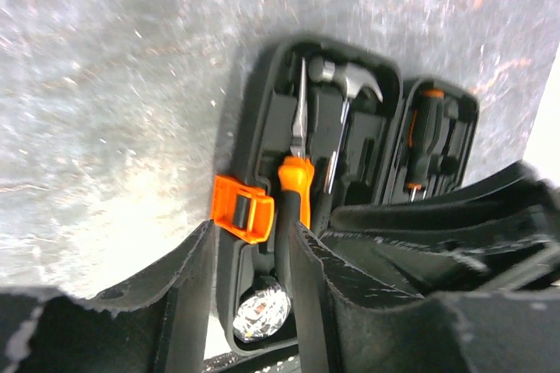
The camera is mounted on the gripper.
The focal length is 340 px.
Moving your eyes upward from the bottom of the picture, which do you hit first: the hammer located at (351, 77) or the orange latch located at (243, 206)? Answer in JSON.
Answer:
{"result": "the orange latch"}
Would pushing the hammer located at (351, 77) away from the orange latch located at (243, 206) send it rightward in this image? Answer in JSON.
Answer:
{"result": "yes"}
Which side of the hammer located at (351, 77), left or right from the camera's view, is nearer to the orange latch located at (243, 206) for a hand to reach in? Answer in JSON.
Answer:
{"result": "left"}
